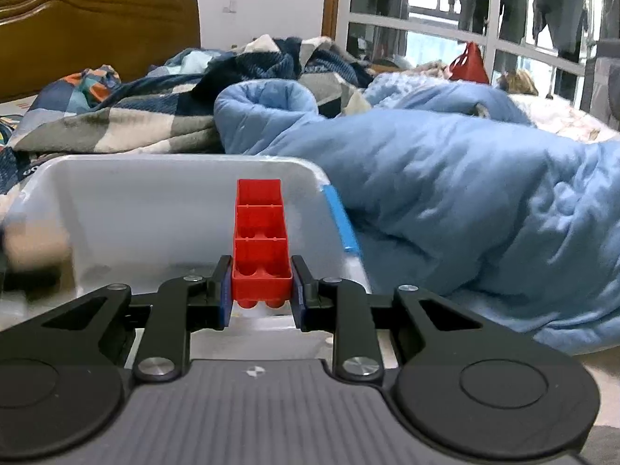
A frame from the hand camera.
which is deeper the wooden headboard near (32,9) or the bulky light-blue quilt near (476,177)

The wooden headboard is farther.

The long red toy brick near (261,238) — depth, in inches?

Maybe 5.7 inches.

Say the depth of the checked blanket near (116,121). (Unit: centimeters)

61.1 centimeters, roughly.

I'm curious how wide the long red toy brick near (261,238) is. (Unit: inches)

I'd say 0.9 inches.

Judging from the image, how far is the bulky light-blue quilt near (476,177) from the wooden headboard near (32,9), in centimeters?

Just about 137.6 centimeters.

